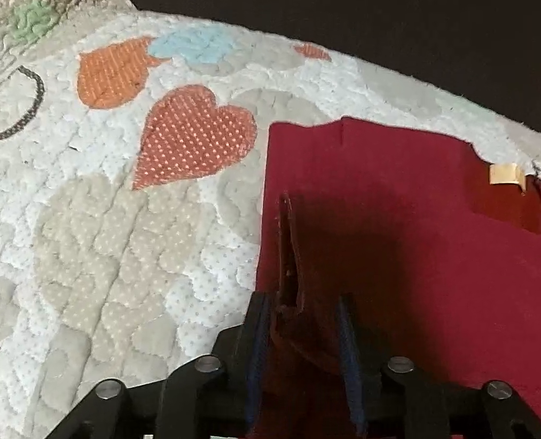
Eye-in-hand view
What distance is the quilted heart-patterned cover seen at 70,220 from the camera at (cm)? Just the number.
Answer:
18.1
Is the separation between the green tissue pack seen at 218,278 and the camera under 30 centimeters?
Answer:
no green tissue pack visible
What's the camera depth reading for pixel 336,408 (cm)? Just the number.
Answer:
13.2
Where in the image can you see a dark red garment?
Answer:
455,283
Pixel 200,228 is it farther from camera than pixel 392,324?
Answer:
yes
